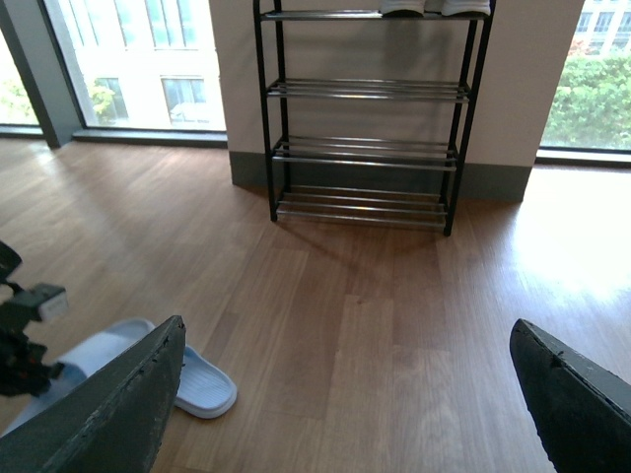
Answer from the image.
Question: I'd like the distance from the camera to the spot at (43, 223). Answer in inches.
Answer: Approximately 44.0 inches.

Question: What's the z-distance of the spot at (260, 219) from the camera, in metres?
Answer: The depth is 1.146 metres.

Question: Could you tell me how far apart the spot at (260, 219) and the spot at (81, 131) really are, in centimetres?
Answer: That's roughly 117.7 centimetres.

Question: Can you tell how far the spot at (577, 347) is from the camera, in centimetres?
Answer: Estimated at 73.2 centimetres.

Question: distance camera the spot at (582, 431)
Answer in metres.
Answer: About 0.075 metres.

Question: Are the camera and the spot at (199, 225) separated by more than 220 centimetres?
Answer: no

